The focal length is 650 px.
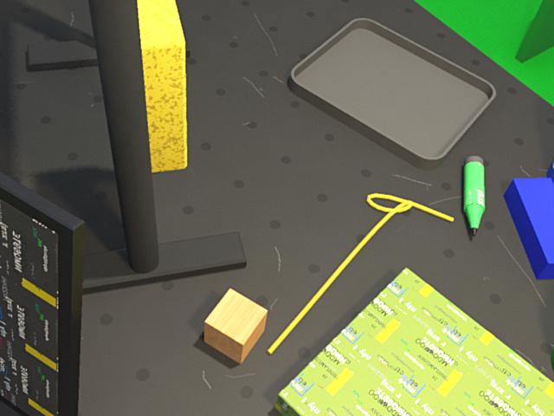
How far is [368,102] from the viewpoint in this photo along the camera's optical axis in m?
0.663

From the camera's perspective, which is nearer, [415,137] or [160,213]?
[160,213]

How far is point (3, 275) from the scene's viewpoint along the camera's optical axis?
348 mm

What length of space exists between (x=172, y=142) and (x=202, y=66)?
263mm

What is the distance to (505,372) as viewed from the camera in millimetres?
469

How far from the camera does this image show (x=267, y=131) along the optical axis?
0.629 meters

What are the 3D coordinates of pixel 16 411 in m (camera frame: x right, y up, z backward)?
(-0.173, -0.135, -0.433)

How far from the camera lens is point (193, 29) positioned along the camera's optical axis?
28.00 inches

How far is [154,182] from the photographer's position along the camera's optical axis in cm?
57.8

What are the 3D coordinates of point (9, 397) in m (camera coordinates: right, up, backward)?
(-0.175, -0.124, -0.426)

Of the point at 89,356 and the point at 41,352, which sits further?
the point at 89,356

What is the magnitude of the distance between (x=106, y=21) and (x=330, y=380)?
0.277 meters

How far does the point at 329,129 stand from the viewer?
0.639 metres

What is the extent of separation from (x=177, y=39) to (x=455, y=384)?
0.299 metres

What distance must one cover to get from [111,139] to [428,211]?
30.7 cm

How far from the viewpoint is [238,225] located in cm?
55.8

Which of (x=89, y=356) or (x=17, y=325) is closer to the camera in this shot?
(x=17, y=325)
